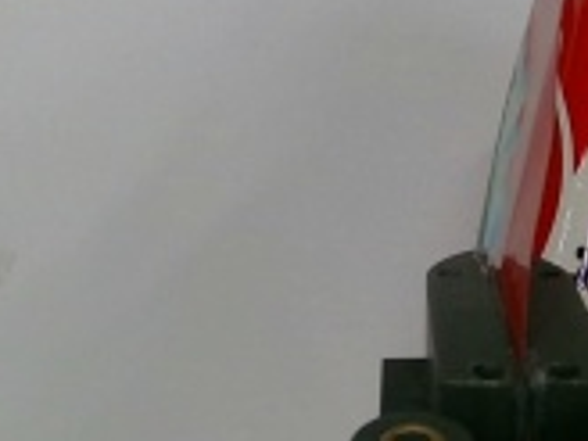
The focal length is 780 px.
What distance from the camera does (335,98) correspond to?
24.5 centimetres

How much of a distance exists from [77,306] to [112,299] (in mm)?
10

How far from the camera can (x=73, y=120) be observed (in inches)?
10.22

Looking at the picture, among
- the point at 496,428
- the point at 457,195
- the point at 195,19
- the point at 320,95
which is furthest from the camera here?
the point at 195,19

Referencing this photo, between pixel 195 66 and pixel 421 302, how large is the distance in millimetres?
107

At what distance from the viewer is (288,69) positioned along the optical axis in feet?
0.828

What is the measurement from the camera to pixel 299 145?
0.241 metres

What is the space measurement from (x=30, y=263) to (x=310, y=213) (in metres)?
0.084

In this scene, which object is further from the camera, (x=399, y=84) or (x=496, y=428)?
(x=399, y=84)

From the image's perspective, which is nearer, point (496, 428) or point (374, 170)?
point (496, 428)

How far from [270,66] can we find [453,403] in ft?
0.615

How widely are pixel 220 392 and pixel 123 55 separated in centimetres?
11.7

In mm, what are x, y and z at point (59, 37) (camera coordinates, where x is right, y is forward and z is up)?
(-75, 273, 59)

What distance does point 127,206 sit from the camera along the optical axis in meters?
0.244

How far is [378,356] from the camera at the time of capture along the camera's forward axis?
0.210 meters

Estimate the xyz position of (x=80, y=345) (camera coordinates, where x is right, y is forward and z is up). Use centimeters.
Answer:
(-5.9, 22.9, -3.6)

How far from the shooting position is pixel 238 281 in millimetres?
227

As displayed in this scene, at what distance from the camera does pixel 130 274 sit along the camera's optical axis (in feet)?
0.769

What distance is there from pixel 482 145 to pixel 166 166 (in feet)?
0.314

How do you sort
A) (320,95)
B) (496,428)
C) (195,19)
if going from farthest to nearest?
(195,19)
(320,95)
(496,428)

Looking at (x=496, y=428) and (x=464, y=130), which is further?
(x=464, y=130)

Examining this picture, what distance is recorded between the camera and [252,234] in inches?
9.14

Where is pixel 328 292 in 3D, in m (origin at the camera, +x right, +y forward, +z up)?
(0.010, 0.221, -0.020)
